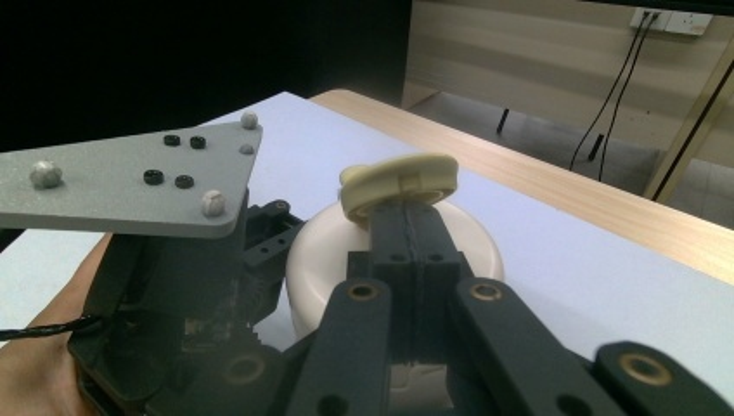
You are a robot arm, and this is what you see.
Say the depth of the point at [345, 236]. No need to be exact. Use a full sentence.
In camera coordinates, the point at [345, 236] has a depth of 14 centimeters.

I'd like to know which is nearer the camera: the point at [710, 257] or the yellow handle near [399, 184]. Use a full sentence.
Checking the point at [710, 257] against the yellow handle near [399, 184], the one with less depth is the yellow handle near [399, 184].

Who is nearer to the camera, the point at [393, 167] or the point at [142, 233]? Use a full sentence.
Measured from the camera, the closer of the point at [393, 167] and the point at [142, 233] is the point at [142, 233].

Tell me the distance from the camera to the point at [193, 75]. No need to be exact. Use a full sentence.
The camera is separated from the point at [193, 75] by 72 centimeters.

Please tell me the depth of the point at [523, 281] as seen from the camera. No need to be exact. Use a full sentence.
The point at [523, 281] appears at a camera distance of 26 centimeters.

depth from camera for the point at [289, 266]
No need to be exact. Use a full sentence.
The estimated depth of the point at [289, 266] from the camera is 13 centimeters.

